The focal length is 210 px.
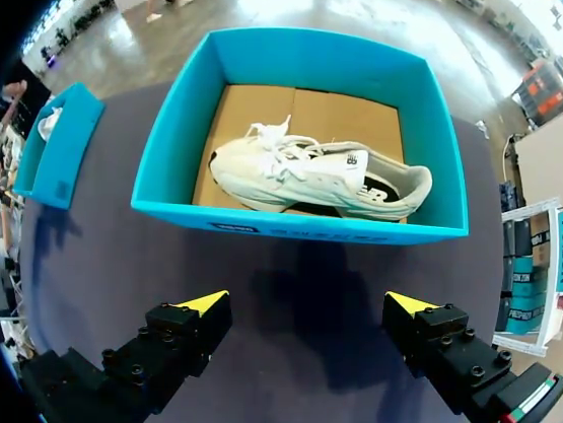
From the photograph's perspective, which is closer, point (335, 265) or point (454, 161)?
point (454, 161)

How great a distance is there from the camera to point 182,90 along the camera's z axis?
0.234 m

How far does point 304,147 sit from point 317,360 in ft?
1.020

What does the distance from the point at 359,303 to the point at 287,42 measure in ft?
1.417

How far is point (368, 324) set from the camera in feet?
0.923

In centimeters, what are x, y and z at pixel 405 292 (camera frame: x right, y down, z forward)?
(19.9, 13.4, 28.9)

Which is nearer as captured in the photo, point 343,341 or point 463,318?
point 463,318

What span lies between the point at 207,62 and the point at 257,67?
9.6 cm

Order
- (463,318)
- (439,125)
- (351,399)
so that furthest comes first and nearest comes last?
(351,399), (439,125), (463,318)

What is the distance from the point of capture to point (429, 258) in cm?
29.8

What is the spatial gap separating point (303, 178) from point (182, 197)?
18.4cm

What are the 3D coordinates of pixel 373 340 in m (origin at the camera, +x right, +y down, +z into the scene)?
(0.143, 0.208, 0.274)

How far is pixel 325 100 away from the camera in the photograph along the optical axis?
35.8cm

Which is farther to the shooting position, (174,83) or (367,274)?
(367,274)

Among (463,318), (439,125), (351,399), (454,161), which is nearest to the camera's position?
(463,318)

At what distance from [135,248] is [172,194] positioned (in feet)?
0.518

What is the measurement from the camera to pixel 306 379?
26.4 centimetres

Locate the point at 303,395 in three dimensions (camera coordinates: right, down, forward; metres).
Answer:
(0.025, 0.305, 0.257)

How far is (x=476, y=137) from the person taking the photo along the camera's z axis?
1.150 feet

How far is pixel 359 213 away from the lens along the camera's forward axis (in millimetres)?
243

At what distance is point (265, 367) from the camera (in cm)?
27.2

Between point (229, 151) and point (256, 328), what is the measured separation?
256mm

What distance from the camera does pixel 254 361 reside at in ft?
0.903
